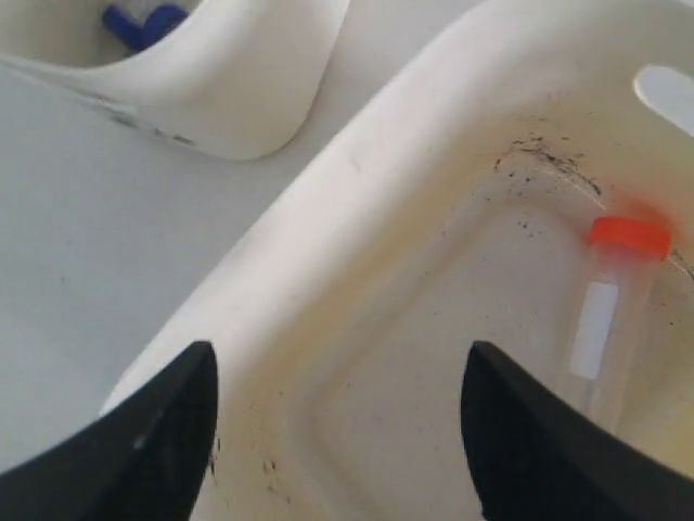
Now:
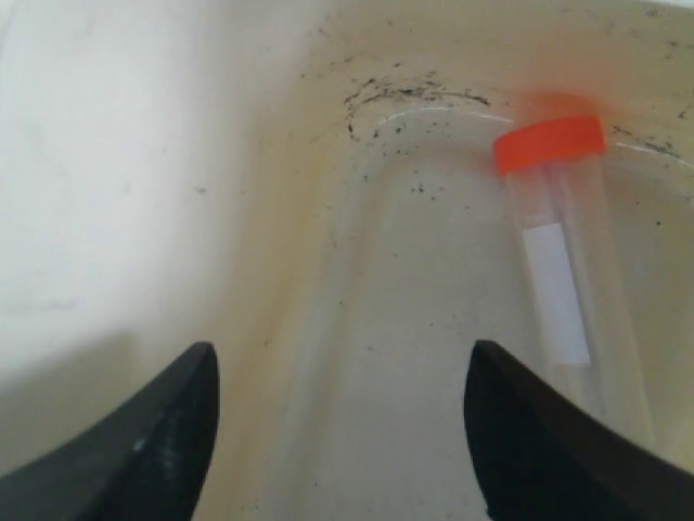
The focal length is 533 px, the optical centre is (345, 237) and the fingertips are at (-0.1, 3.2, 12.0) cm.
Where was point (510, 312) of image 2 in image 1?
[549, 330]
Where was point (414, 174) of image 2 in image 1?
[525, 213]
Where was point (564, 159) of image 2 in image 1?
[637, 250]
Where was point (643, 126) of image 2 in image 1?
[692, 259]
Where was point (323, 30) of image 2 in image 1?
[551, 96]
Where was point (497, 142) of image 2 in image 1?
[599, 219]
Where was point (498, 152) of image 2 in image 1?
[596, 225]
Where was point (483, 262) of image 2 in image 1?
[545, 291]
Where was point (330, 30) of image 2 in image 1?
[554, 98]
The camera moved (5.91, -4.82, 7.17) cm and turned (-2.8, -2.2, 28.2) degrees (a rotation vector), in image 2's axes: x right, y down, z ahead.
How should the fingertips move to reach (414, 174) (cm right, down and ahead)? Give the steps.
In image 1: (525, 213)
Lens distortion: small
Without the rotation = (525, 213) rotated by (2.8, 2.2, -28.2) degrees = (509, 98)
Disparity in x = 509 - 414 = 95 px
Pixels from centre = 509 - 345 = 164 px
Depth = (focal length · move right - pixels from centre · move ahead) / disparity = (533 · 5.91 - 164 · 7.17) / 95 = (3150.03 - 1175.88) / 95 = 1974.15 / 95 = 20.8 cm
Right of the camera = (x - centre x) · depth / focal length = (414 - 345) · 20.8 / 533 = 2.7 cm
Down from the camera = (y - centre y) · depth / focal length = (174 - 237) · 20.8 / 533 = -2.5 cm
From the fingertips = (right, down, depth) - fingertips = (2.7, -2.5, 20.8) - (-0.1, 3.2, 12.0) = (2.8, -5.7, 8.8) cm
Between the fingers? no
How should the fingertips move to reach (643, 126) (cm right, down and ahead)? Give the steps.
In image 1: (692, 259)
Lens distortion: small
Without the rotation = (692, 259) rotated by (2.8, 2.2, -28.2) degrees = (685, 57)
Disparity in y = 57 - 126 = -69 px
Pixels from centre = 57 - 237 = -180 px
Depth = (focal length · move down - pixels from centre · move ahead) / disparity = (533 · (-4.82) - (-180) · 7.17) / (-69) = (-2569.06 - (-1290.6)) / (-69) = -1278.46 / (-69) = 18.5 cm
Right of the camera = (x - centre x) · depth / focal length = (643 - 345) · 18.5 / 533 = 10.3 cm
Down from the camera = (y - centre y) · depth / focal length = (126 - 237) · 18.5 / 533 = -3.9 cm
From the fingertips = (right, down, depth) - fingertips = (10.3, -3.9, 18.5) - (-0.1, 3.2, 12.0) = (10.4, -7.1, 6.5) cm
Between the fingers? no
